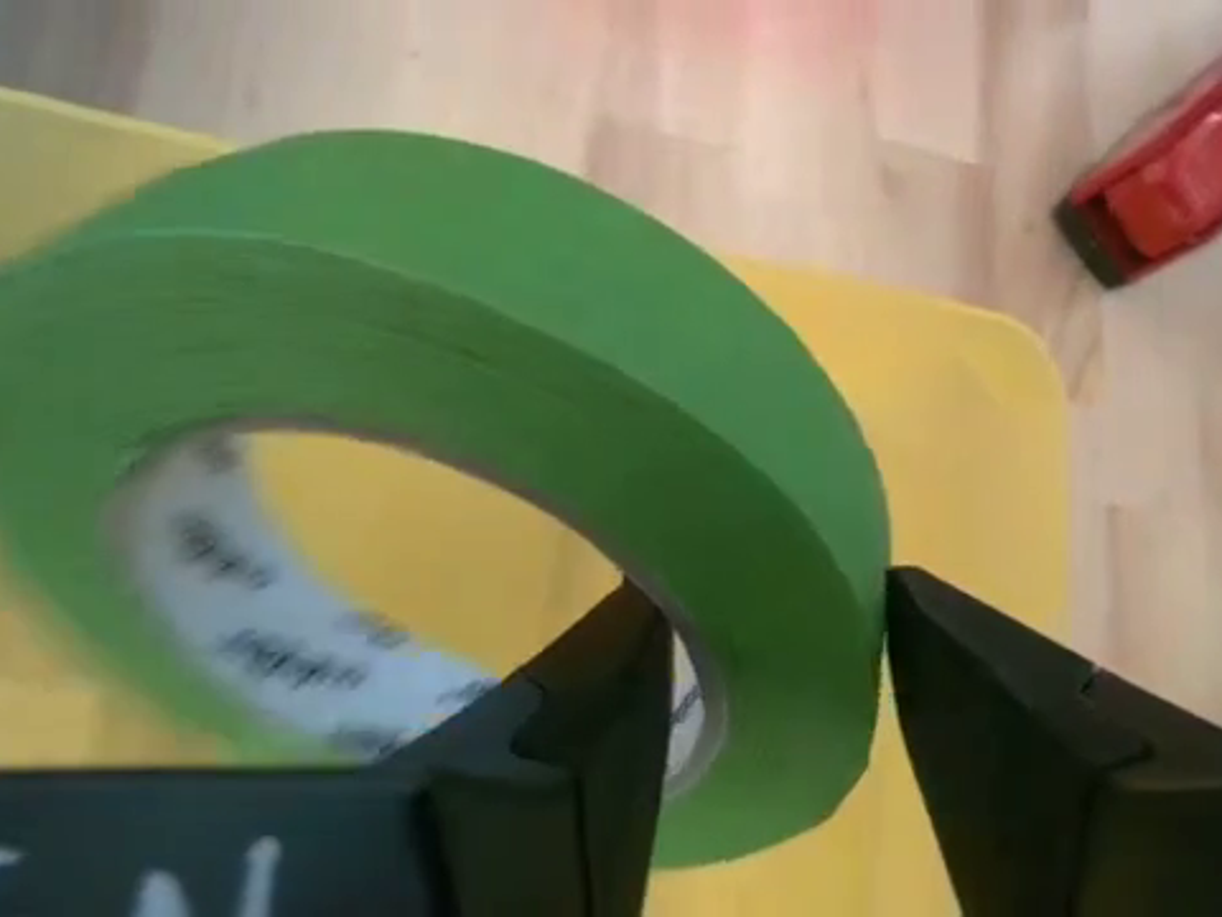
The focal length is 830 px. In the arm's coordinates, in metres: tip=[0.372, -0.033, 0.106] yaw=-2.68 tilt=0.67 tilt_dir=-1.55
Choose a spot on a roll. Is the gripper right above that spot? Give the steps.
Roll: pixel (400, 406)
Going straight down, the gripper lands at: (788, 610)
Offset right in the picture: about -0.049 m
Offset up in the picture: about 0.016 m
Picture right, in the arm's axes = (cos(yaw), sin(yaw)) = (cos(-2.68), sin(-2.68)) = (-0.895, -0.445)
Picture up, in the arm's axes = (-sin(yaw), cos(yaw)) = (0.445, -0.895)
Move = offset right * picture right + offset up * picture up = -0.049 * (-0.895, -0.445) + 0.016 * (0.445, -0.895) = (0.051, 0.007) m
Goal = tip + move = (0.372, -0.033) + (0.051, 0.007) = (0.423, -0.026) m
Distance to move = sqrt(0.051^2 + 0.007^2) = 0.051 m
Lined up (within 0.02 m)? 0.051 >= 0.02, so no
